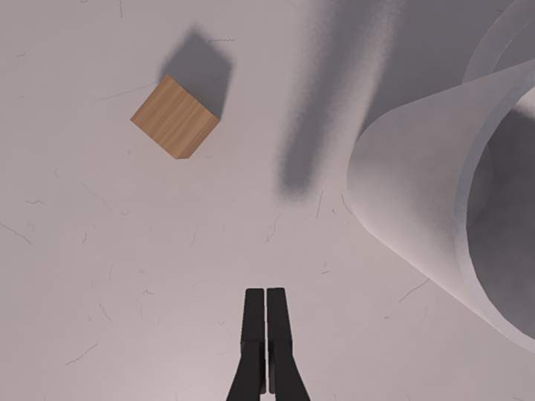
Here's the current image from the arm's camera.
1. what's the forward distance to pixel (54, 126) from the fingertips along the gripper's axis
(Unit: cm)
The forward distance from the fingertips along the approach axis to pixel (54, 126) is 5 cm.
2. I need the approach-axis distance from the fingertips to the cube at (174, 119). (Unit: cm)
In the pointing direction, the distance still to close between the jaws and the cube at (174, 119) is 3 cm.
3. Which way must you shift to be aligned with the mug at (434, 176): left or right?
The mug at (434, 176) lies to the gripper's right.
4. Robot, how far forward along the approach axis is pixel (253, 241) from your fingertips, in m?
Depth-wise, along the approach, pixel (253, 241) lies in front of the fingers by 0.05 m.
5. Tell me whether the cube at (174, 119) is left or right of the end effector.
From the hand's current position, the cube at (174, 119) is to the left.
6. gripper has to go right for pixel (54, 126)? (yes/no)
no
